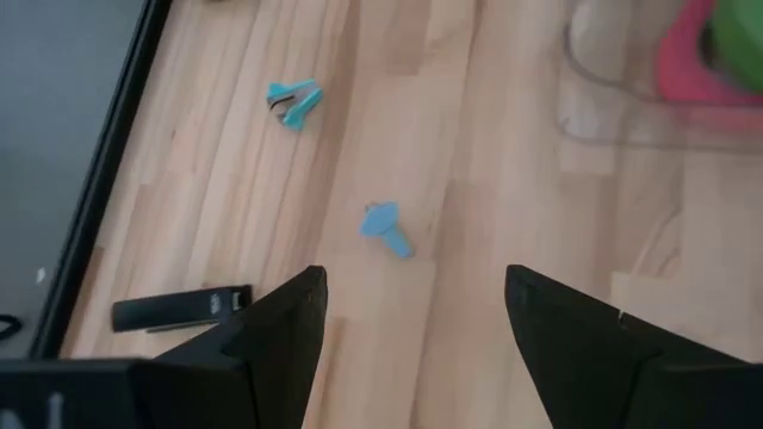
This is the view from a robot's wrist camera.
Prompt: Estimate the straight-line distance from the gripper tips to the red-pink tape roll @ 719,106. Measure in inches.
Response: 12.8 inches in a straight line.

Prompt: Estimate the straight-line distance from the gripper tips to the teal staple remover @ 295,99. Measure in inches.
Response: 13.3 inches in a straight line.

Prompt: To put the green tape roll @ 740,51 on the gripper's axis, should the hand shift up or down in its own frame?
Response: It's up in the gripper's frame.

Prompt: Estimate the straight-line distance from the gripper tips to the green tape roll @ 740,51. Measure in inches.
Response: 11.5 inches in a straight line.

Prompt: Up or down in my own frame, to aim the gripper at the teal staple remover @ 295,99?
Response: Move up.

